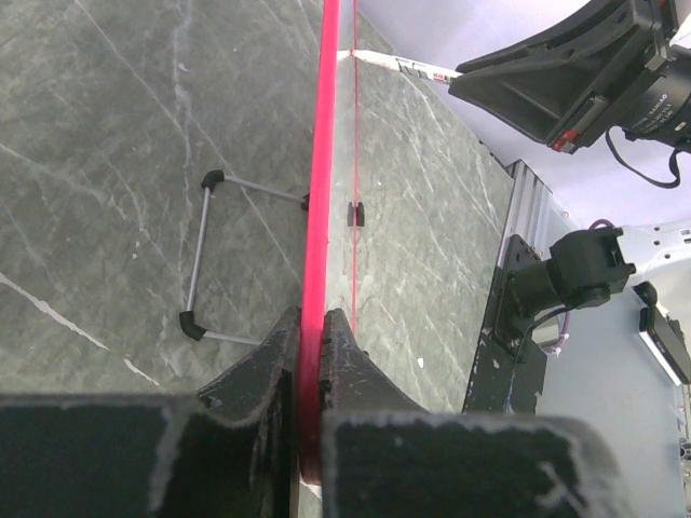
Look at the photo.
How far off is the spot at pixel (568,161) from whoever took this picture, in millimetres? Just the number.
805
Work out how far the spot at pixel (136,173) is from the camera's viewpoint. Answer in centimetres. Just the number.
37.9
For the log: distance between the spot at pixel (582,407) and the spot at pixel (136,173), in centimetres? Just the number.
65.1
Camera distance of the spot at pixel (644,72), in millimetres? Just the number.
275
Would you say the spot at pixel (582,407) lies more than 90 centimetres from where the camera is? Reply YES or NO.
NO
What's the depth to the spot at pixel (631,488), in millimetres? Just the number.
668
